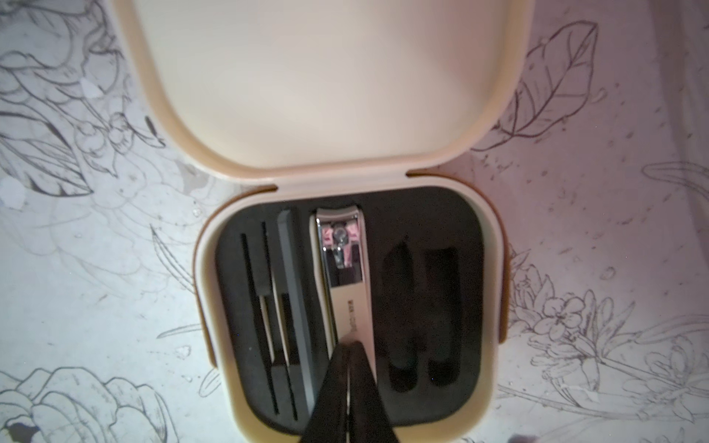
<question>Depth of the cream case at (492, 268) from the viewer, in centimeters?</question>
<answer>9.0 centimetres.</answer>
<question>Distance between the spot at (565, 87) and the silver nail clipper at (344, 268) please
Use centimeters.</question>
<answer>10.3 centimetres.</answer>
